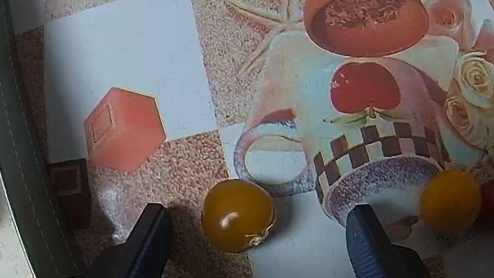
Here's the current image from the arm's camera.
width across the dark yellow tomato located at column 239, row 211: 0.8 inches.
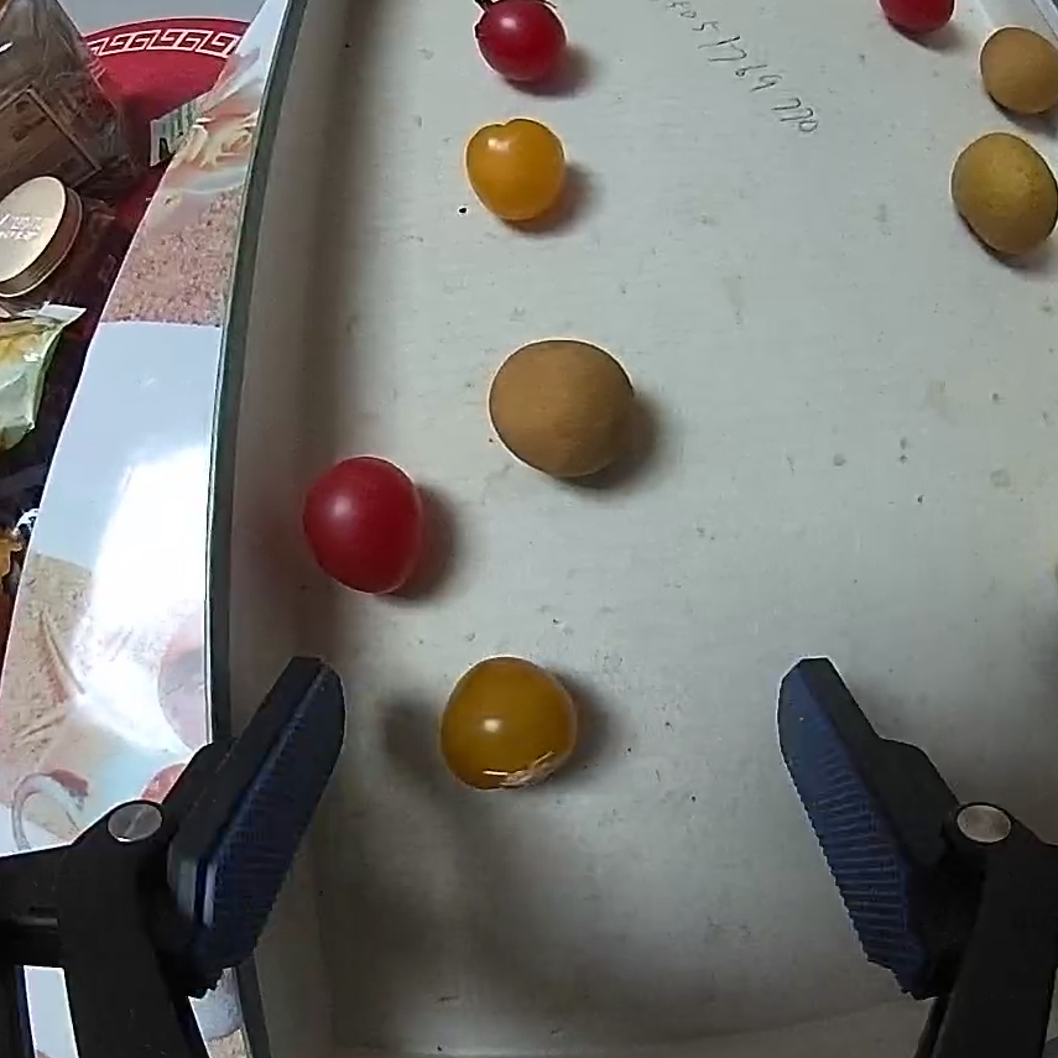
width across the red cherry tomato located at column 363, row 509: 0.8 inches.
